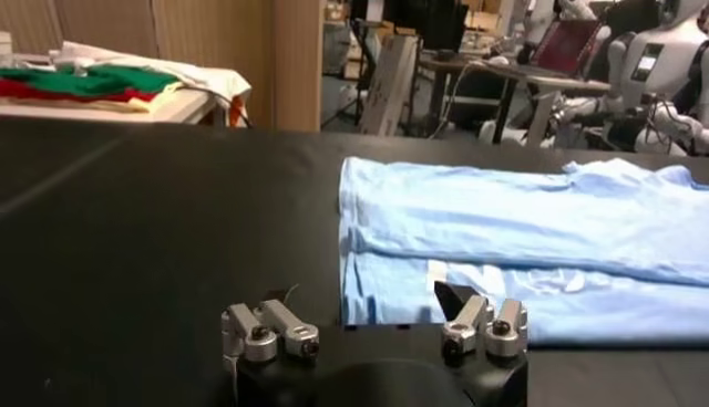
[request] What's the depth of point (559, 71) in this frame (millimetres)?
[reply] 1652 millimetres.
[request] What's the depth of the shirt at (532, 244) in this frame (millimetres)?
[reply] 341 millimetres.
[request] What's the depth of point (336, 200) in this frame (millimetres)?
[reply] 389 millimetres.
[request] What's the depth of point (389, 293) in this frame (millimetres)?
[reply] 263 millimetres.
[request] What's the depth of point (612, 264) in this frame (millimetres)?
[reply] 319 millimetres.
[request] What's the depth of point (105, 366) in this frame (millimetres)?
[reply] 197 millimetres.
